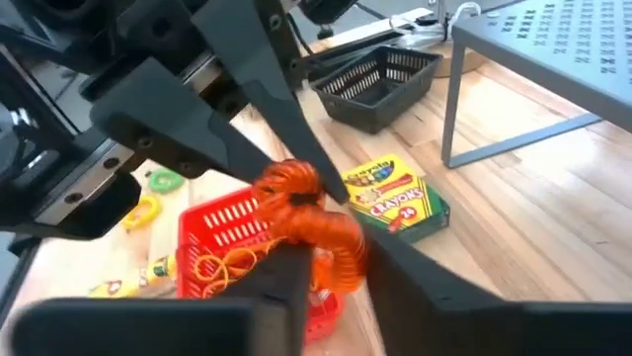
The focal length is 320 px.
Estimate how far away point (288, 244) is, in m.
0.09
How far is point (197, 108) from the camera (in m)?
0.11
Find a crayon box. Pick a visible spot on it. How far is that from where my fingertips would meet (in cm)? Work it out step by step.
Where the fingertips would meet: pixel (343, 235), depth ~ 10.9 cm
Crayon box: pixel (396, 203), depth ~ 30.2 cm
Ahead = object depth - fingertip depth = 30.2 - 10.9 = 19.3 cm
Right of the fingertips ~ 6.9 cm
Down from the fingertips ~ 0.3 cm
Straight-line distance = sqrt(ahead**2 + right**2 + down**2) = sqrt(19.3**2 + 6.9**2 + 0.3**2) = 20.5 cm
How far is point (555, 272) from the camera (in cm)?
25.2
